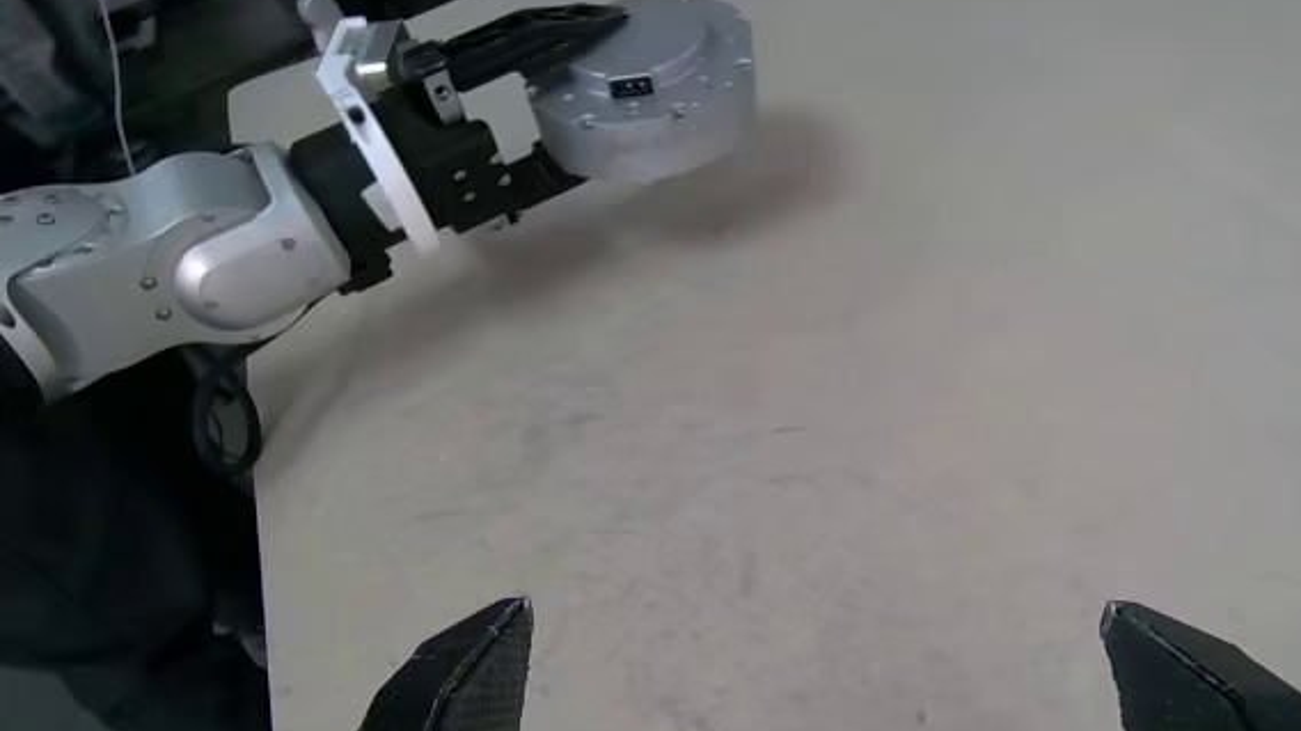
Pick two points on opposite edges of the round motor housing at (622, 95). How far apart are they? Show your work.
True size ≈ 8.3 cm
Edges: (539, 123), (752, 52)
Apparent size = √((752 − 539)² + (123 − 52)²) = 225 px
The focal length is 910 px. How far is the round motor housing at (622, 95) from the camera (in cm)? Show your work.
Depth = focal length × true size / apparent size = 910 × 8.3 / 225 = 33.6 cm
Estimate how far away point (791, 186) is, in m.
0.40
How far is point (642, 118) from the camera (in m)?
0.32
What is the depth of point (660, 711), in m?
0.26
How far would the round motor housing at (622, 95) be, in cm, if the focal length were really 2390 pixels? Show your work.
Depth = focal length × true size / apparent size = 2390 × 8.3 / 225 = 88.2 cm
